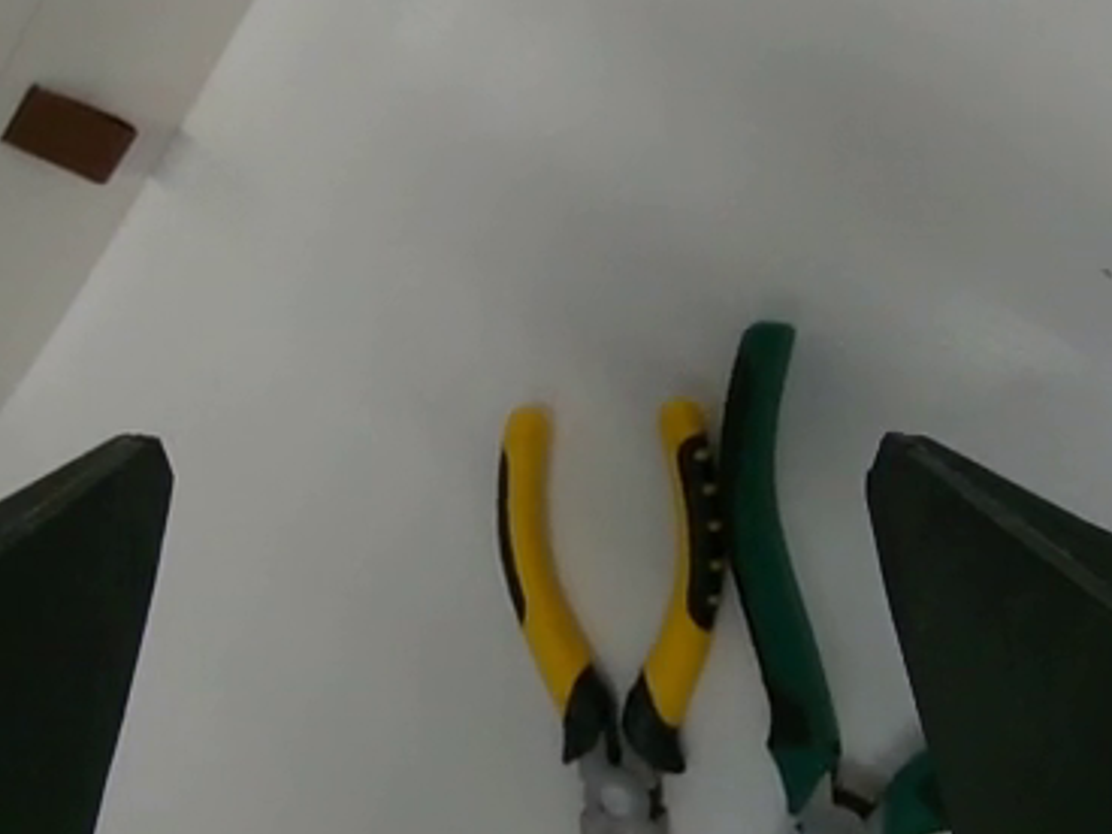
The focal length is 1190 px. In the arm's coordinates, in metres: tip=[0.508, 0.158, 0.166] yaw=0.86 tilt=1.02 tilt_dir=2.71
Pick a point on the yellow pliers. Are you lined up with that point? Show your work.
Yellow pliers: at (627, 750)
Where the gripper would land if it went straight down: (800, 438)
Offset right in the picture ~ -0.046 m
Offset up in the picture ~ -0.082 m
Picture right, in the arm's axes = (cos(yaw), sin(yaw)) = (cos(0.86), sin(0.86)) = (0.652, 0.758)
Picture up, in the arm's axes = (-sin(yaw), cos(yaw)) = (-0.758, 0.652)
Move = offset right * picture right + offset up * picture up = -0.046 * (0.652, 0.758) + (-0.082) * (-0.758, 0.652) = (0.032, -0.088) m
Target = tip + move = (0.508, 0.158) + (0.032, -0.088) = (0.540, 0.070) m
Distance to move = sqrt(0.032**2 + (-0.088)**2) = 0.094 m
Lined up (within 0.02 m)? 0.094 >= 0.02, so no
